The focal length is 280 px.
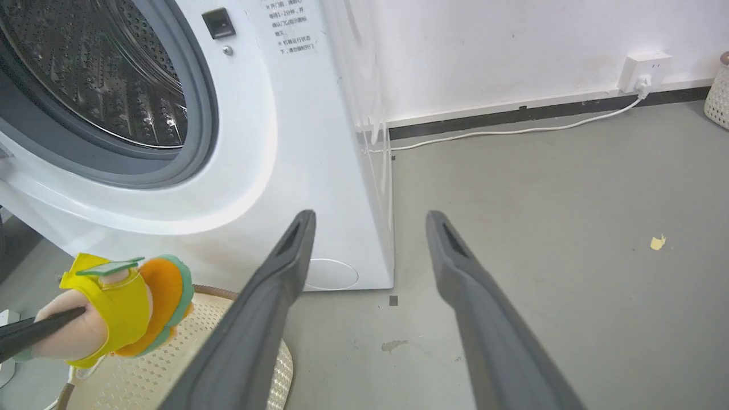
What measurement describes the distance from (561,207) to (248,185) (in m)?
0.637

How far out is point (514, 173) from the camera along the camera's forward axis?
0.703m

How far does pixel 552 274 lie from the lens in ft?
1.670

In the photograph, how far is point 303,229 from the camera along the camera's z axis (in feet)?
0.321

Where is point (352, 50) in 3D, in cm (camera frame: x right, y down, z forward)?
(-1.1, -17.3, 31.4)

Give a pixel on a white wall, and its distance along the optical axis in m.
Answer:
(512, 45), 0.687 m

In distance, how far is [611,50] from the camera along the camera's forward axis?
26.68 inches

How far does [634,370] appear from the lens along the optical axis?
1.254 feet

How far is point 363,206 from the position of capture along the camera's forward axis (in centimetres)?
36.1

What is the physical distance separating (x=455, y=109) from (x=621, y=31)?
0.431m

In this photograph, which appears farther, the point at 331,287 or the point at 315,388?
the point at 331,287

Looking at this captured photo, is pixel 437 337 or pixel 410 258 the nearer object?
pixel 437 337

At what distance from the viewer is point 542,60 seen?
2.307ft

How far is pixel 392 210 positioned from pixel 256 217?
0.354 m

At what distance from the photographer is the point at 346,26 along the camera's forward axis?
301mm

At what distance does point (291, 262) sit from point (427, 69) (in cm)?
79.4

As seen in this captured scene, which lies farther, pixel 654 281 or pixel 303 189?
pixel 654 281

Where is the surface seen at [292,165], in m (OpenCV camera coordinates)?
(-0.080, -0.043, 0.320)
